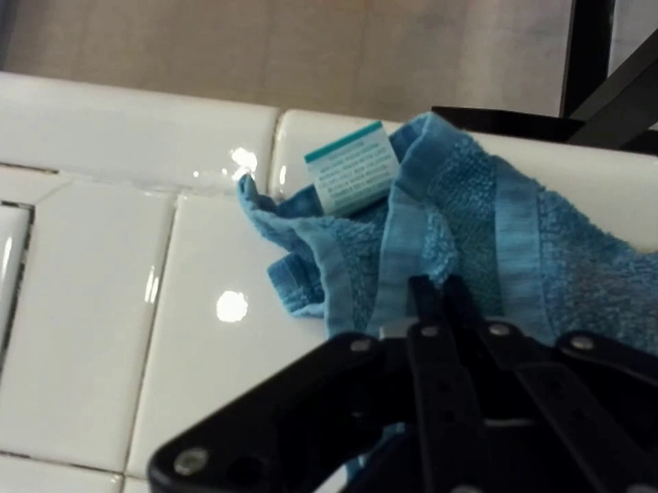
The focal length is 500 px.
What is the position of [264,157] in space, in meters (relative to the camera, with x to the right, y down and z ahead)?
(-0.026, -0.036, 0.204)

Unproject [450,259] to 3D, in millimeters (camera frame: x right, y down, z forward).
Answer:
(39, 4, 161)

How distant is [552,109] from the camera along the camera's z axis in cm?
113.9

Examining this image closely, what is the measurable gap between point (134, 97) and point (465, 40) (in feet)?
3.72

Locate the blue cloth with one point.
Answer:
(626, 294)

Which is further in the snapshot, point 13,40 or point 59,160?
point 13,40

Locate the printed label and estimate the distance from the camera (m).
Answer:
[351, 167], 0.179 m

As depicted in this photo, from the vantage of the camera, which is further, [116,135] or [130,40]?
[130,40]

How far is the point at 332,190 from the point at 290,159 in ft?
0.10

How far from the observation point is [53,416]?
0.655 ft

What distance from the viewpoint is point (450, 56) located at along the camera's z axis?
118.5 centimetres

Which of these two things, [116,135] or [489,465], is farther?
[116,135]

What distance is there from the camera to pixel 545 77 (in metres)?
1.15

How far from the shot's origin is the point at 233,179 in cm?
20.4

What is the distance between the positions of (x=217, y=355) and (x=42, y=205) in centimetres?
9.6

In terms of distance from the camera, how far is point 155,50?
1254 millimetres

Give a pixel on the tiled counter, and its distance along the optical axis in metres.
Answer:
(78,321), 0.203 metres

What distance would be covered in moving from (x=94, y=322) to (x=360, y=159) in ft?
0.40

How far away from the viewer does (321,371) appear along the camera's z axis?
0.11 m

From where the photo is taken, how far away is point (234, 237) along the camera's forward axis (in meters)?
0.20
